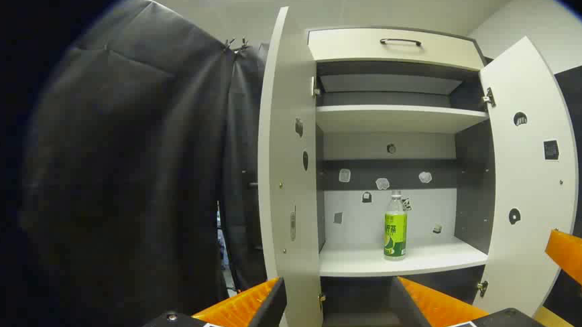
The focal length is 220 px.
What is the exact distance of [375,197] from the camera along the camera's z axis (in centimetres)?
67.1

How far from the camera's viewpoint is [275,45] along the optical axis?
0.844ft

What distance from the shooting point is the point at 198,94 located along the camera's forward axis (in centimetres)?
71.8

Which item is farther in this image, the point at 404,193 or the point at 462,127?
the point at 404,193

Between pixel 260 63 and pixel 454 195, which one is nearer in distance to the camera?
pixel 454 195

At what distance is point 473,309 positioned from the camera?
5.6 centimetres

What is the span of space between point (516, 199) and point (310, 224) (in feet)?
1.484

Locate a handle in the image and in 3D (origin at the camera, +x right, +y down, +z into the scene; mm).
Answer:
(400, 41), at (266, -394, 440)

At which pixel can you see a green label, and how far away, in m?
[395, 234], 0.464 m

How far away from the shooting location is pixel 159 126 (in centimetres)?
56.3

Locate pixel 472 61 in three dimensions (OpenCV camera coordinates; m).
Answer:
(0.467, -0.353, 0.372)

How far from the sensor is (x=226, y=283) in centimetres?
83.0

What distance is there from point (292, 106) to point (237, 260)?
781 mm

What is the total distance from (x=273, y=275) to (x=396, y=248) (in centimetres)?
38.9

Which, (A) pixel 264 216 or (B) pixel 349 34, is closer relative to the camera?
(A) pixel 264 216

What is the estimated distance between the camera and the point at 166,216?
55.4 cm

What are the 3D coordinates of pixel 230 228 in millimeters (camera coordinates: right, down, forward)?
(-259, 292, 821)

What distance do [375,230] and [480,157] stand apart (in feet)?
1.458

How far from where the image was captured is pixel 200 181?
28.45 inches
